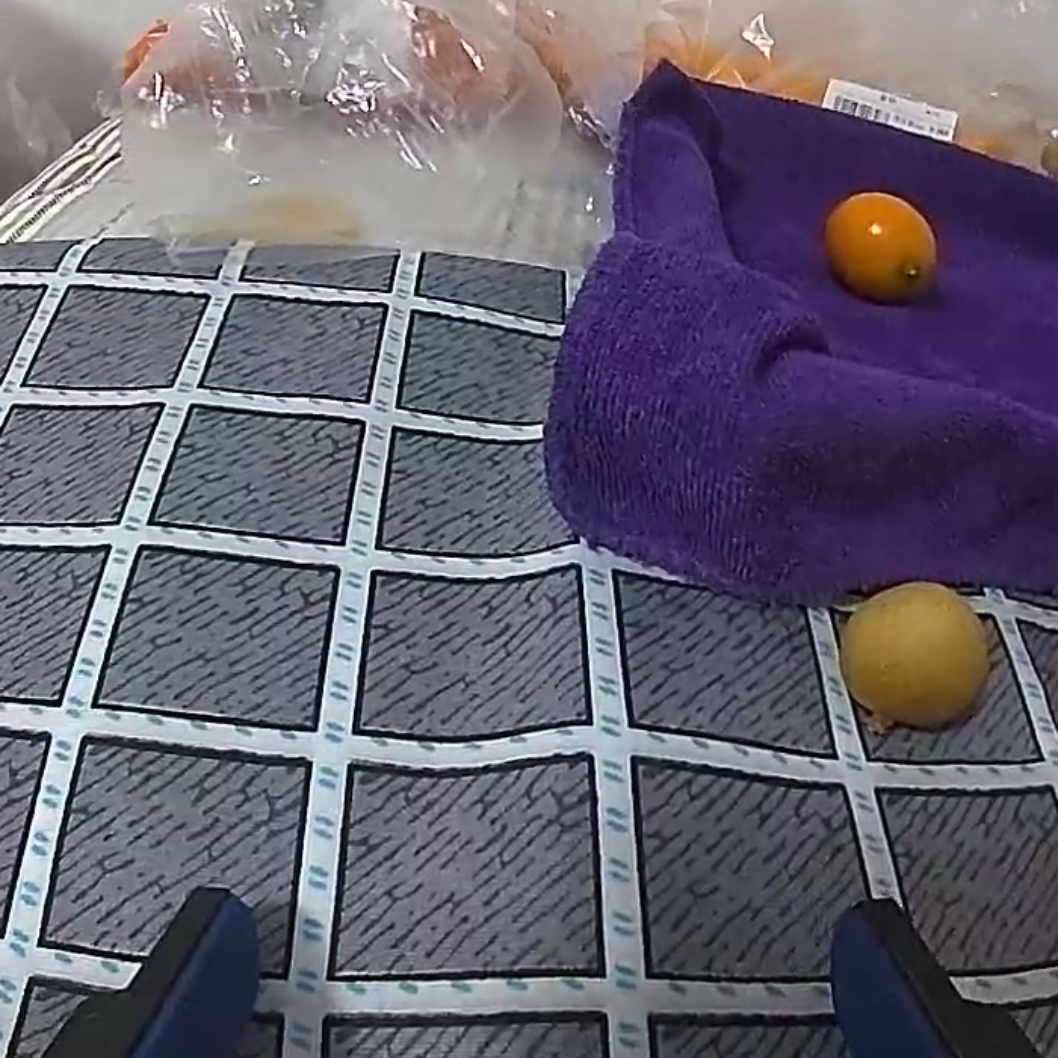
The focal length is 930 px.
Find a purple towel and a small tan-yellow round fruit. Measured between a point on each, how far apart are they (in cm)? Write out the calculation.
Purple towel: pixel (1052, 423), depth ≈ 15.1 cm
Small tan-yellow round fruit: pixel (909, 649), depth ≈ 14.2 cm
Offset in the image plane ≈ 5.6 cm
Depth offset = 15.1 − 14.2 = 0.9 cm
Total distance = √(offset in the image plane² + depth offset²) = √(5.6² + 0.9²) = 5.7 cm
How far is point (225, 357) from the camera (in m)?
0.187
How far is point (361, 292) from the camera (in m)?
0.204
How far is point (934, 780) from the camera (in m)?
0.146
